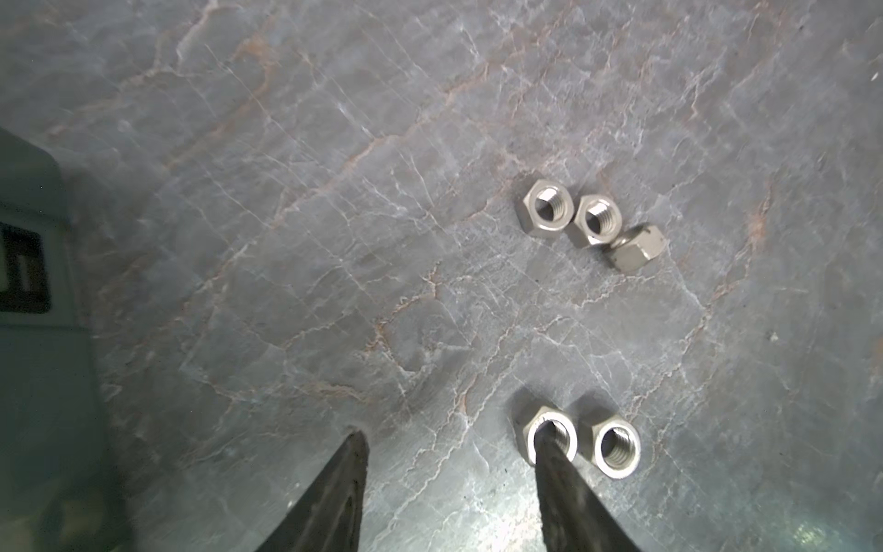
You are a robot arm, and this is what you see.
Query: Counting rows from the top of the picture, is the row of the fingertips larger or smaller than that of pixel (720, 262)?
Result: larger
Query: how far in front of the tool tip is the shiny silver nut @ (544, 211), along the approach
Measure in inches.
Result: about 3.5 in
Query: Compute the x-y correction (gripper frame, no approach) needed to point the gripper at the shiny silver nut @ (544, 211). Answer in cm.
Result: right: 4.8 cm, up: 4.3 cm
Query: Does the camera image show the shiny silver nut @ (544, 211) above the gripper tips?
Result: yes
